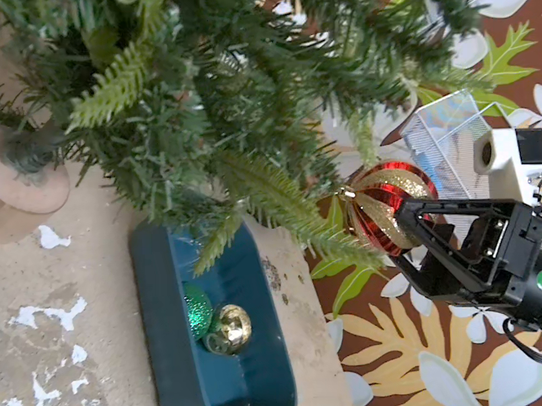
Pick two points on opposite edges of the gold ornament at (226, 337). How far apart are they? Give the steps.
True span ≈ 5.2 cm
Edge pixels: (219, 354), (240, 307)
Span in pixels = √((240 - 219)² + (354 - 307)²) = 51 px
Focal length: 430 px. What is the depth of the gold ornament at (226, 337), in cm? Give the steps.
Distance = focal length × true span / span in pixels = 430 × 5.2 / 51 = 43.8 cm
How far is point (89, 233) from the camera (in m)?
0.41
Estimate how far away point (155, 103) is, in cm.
18.1
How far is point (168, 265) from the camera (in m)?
0.39
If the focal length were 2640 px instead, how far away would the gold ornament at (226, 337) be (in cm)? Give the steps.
Distance = focal length × true span / span in pixels = 2640 × 5.2 / 51 = 269.2 cm
